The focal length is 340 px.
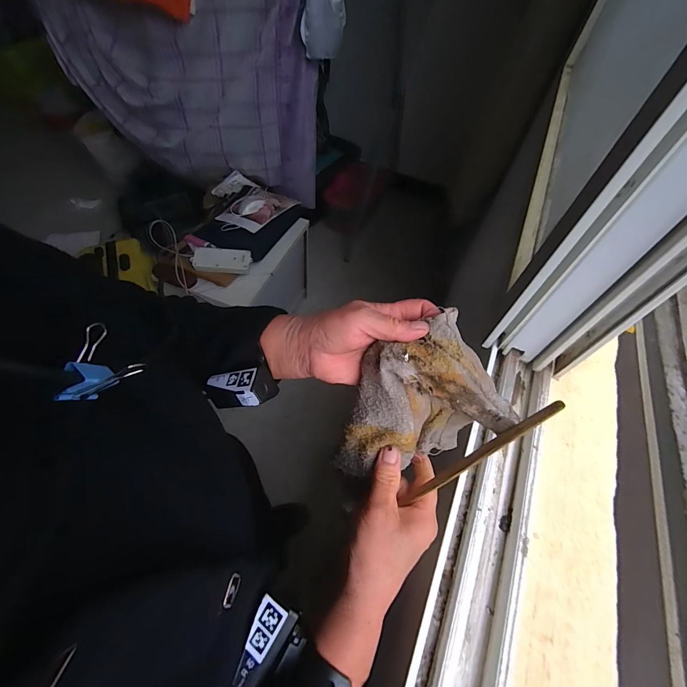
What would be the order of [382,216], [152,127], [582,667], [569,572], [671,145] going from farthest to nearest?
[382,216] → [152,127] → [569,572] → [582,667] → [671,145]

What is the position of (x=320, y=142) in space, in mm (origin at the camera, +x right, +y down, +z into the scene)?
(-111, -942, 1564)

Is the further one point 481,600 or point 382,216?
point 382,216

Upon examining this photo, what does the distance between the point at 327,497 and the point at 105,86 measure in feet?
5.96

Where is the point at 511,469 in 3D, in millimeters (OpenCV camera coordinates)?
(182, 137, 391)

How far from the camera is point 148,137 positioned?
1398mm

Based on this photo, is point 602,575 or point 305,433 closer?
point 602,575

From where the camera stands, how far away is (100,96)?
134.7 centimetres

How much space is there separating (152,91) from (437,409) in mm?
1545

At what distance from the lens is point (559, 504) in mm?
387

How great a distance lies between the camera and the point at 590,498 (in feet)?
1.30

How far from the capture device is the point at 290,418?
4.603ft

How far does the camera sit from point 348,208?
1885 millimetres

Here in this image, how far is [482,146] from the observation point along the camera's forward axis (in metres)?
1.65

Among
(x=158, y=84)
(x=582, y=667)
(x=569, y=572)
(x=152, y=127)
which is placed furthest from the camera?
(x=152, y=127)

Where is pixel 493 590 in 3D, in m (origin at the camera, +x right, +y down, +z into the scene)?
(0.137, 0.227, 0.335)

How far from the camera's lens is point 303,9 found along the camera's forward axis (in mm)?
1089

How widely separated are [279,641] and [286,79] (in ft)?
5.09

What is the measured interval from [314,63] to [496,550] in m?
1.50

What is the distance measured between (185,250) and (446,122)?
4.580 ft

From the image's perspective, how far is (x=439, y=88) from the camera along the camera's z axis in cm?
158.1

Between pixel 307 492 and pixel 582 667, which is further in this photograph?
pixel 307 492

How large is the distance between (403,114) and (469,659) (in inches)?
78.60
